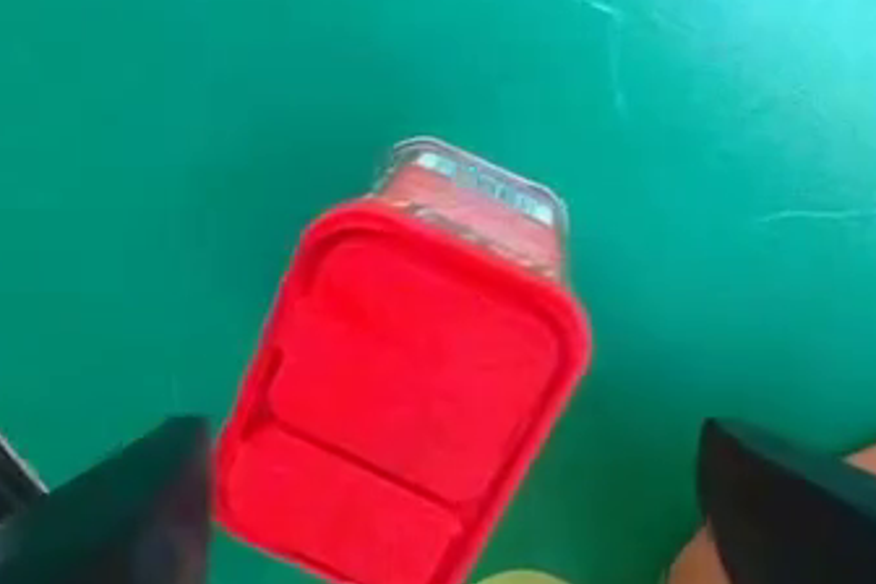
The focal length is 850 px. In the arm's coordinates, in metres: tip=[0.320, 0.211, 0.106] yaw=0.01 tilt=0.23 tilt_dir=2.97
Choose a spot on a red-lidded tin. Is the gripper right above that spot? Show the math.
Red-lidded tin: at (405, 397)
Spot straight below the gripper: (484, 382)
Offset right in the image ~ -0.012 m
Offset up in the image ~ -0.004 m
Image right, in the arm's axes = (cos(yaw), sin(yaw)) = (cos(0.01), sin(0.01)) = (1.000, 0.010)
Image up, in the arm's axes = (-sin(yaw), cos(yaw)) = (-0.010, 1.000)
Move = offset right * image right + offset up * image up = -0.012 * (1.000, 0.010) + (-0.004) * (-0.010, 1.000) = (-0.012, -0.004) m
Goal = tip + move = (0.320, 0.211) + (-0.012, -0.004) = (0.308, 0.207) m
Distance to move = sqrt((-0.012)**2 + (-0.004)**2) = 0.013 m
Lined up (within 0.02 m)? 0.013 < 0.02, so yes
